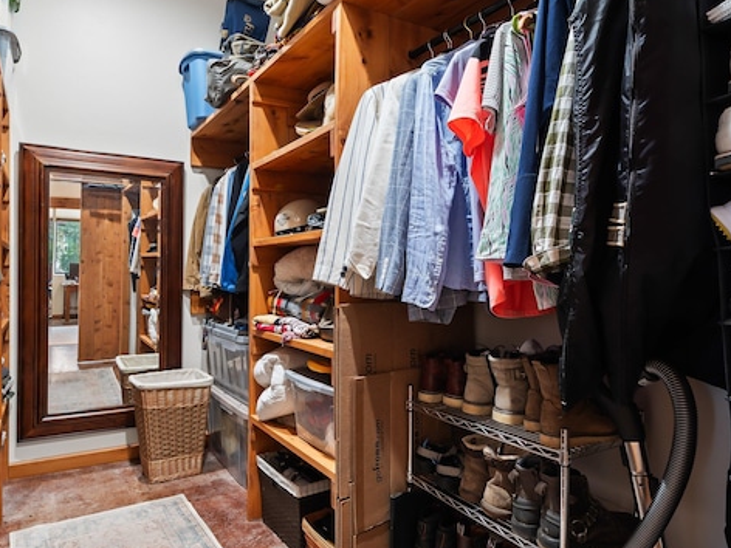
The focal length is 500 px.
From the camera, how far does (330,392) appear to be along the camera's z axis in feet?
5.73

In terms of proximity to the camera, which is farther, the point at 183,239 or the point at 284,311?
the point at 183,239

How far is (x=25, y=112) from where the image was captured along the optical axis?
2514mm

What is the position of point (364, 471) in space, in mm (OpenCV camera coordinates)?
(-6, 594, 1511)

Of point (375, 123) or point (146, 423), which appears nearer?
point (375, 123)

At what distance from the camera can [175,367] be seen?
2.89 metres

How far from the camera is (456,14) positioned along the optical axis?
5.63 feet

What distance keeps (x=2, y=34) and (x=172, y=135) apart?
104cm

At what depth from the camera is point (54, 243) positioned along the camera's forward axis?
260 cm

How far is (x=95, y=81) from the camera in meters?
2.70

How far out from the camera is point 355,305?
5.07 ft

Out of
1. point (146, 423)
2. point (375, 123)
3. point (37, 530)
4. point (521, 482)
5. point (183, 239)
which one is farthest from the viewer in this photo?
point (183, 239)

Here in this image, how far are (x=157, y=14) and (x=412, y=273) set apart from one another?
255 cm

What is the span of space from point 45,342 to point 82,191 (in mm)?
860

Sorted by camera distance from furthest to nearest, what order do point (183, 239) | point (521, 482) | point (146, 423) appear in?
point (183, 239)
point (146, 423)
point (521, 482)

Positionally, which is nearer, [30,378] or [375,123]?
[375,123]

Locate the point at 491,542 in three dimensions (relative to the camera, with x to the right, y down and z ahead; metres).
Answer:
(0.33, 0.72, 1.38)

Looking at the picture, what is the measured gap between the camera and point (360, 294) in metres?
1.53

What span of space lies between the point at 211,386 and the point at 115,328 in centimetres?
68

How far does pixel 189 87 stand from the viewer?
2.80 metres

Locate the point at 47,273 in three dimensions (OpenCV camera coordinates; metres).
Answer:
(-1.74, 0.00, 2.58)

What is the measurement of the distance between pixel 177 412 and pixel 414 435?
143 centimetres

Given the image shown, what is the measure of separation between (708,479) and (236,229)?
6.51 feet
